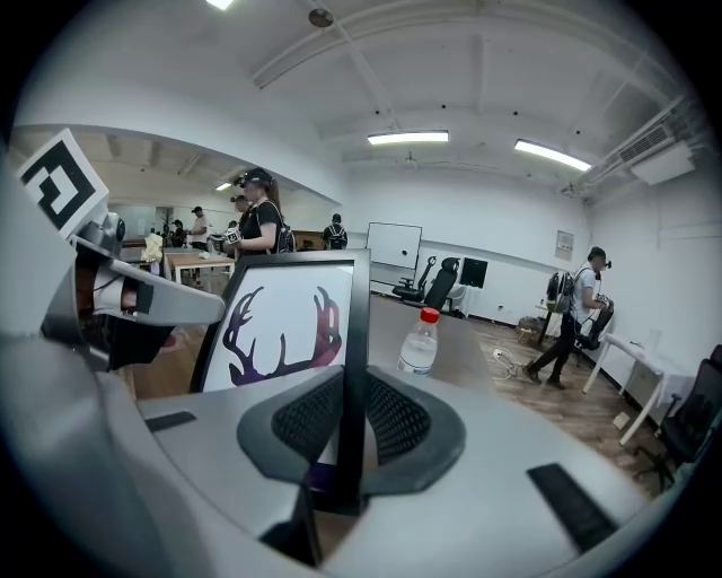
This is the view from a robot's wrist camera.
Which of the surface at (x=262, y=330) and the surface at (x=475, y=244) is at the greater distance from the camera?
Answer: The surface at (x=475, y=244).
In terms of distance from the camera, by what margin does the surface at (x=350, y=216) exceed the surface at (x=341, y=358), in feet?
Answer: 12.8 ft.
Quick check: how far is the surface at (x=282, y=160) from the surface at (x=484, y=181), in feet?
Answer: 12.6 ft.
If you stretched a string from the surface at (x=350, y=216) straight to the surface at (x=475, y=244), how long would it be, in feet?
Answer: 9.5 ft.
